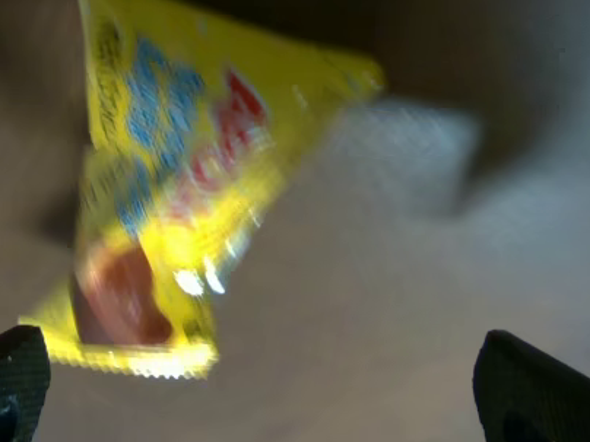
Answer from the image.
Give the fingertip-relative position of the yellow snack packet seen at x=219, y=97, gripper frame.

0.5 centimetres left, 5.0 centimetres up, 0.8 centimetres forward

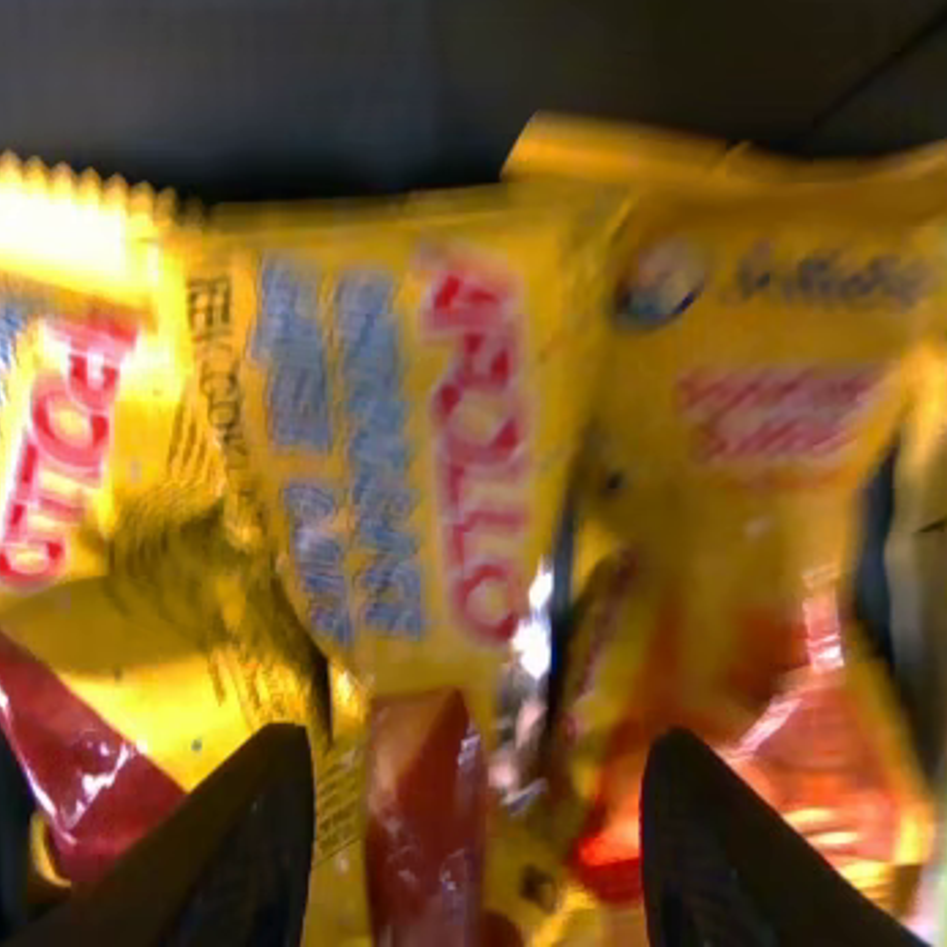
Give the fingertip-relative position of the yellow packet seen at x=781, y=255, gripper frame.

3.6 centimetres right, 4.9 centimetres up, 3.0 centimetres forward

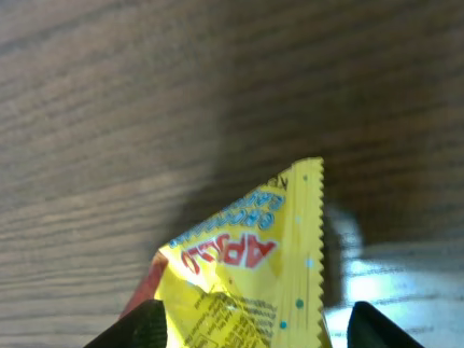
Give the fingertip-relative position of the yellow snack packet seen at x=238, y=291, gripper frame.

0.3 centimetres left, 1.1 centimetres up, 0.2 centimetres back

